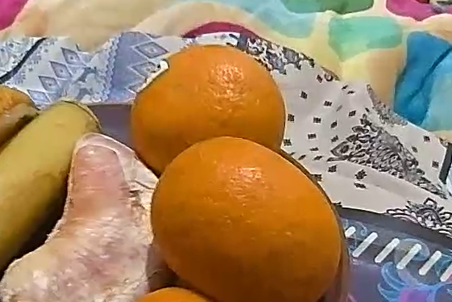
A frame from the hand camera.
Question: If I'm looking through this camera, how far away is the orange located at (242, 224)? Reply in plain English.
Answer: The orange located at (242, 224) has a depth from the camera of 13cm.

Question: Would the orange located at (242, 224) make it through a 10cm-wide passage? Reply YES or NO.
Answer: YES

